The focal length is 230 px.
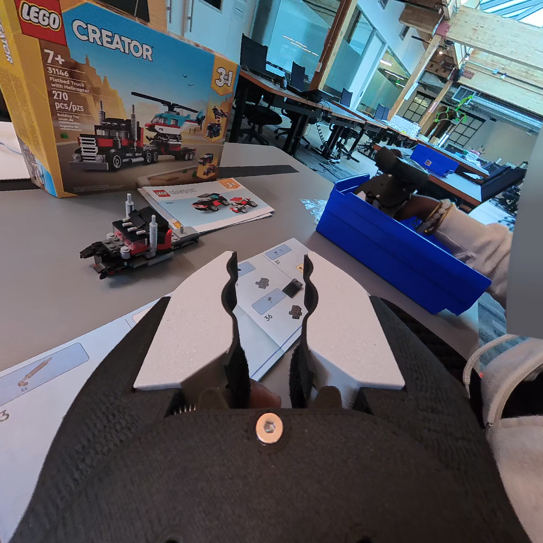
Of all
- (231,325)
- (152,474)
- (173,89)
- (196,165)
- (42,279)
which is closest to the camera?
(152,474)

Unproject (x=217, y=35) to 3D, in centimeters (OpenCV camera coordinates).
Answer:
(-95.1, -411.7, 397.9)

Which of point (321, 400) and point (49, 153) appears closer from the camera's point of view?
point (321, 400)

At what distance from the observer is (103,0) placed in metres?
0.274

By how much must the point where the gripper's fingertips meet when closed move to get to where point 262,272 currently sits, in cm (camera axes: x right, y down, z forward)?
(-1.2, 1.1, 17.7)

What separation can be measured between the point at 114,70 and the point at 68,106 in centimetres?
6.2

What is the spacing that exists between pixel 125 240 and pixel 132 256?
22mm

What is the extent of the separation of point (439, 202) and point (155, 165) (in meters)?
0.492

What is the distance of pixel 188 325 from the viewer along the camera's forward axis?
79 mm

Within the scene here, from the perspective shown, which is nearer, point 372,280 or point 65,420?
point 65,420

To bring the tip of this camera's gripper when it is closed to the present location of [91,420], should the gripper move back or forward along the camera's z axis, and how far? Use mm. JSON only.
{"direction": "back", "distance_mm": 89}

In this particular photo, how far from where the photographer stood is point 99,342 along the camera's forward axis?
188 millimetres

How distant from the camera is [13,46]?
193 mm

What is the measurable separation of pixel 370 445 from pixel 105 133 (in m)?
0.379

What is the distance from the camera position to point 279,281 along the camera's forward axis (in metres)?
0.319

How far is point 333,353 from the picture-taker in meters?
0.070

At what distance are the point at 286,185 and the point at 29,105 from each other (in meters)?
0.470

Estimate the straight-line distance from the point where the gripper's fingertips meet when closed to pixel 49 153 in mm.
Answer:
293

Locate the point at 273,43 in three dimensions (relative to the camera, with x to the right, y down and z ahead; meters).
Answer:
(0.035, -4.371, 4.360)

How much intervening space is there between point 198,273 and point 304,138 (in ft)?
15.092

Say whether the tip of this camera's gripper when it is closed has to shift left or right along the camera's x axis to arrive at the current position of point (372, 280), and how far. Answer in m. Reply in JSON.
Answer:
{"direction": "right", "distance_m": 0.183}

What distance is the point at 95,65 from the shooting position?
0.766 ft

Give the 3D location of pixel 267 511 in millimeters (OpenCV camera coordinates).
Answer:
(-1, 41, 39)

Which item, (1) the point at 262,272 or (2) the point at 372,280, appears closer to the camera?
(1) the point at 262,272

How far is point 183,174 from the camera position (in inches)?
15.74

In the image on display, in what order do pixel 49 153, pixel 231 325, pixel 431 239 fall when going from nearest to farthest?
pixel 231 325 → pixel 49 153 → pixel 431 239

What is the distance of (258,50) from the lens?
251.1 cm
